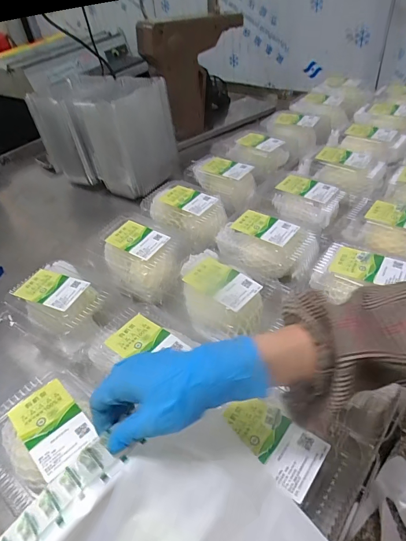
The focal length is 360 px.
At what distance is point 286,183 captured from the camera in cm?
69.0

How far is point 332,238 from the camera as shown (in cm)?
62.3

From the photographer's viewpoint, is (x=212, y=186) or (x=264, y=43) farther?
(x=264, y=43)

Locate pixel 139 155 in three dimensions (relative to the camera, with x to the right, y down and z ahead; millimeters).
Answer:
(-145, -264, 832)

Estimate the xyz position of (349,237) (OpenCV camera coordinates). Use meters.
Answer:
(0.248, -0.056, 0.617)

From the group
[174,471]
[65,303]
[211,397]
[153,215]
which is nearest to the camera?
[211,397]

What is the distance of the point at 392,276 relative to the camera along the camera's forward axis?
0.493 metres

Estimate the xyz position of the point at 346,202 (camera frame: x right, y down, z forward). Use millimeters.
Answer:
(279, -132, 707)

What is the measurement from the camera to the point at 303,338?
29.2cm

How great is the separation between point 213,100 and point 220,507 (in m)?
1.198

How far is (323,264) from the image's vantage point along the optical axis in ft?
1.749

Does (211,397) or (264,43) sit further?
(264,43)

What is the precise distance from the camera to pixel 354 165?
72.4 cm

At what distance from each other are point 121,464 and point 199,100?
1.026 meters

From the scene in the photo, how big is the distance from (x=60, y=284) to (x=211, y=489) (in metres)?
0.361

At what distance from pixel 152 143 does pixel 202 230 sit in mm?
325

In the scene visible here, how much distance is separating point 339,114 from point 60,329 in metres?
0.844

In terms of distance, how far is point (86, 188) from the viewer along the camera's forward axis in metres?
0.949

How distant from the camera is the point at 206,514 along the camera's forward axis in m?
0.299

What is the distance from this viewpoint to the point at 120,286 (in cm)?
59.2

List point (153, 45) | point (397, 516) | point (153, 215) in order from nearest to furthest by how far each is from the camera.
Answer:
point (153, 215), point (153, 45), point (397, 516)

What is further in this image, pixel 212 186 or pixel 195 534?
pixel 212 186

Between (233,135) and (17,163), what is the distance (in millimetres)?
633
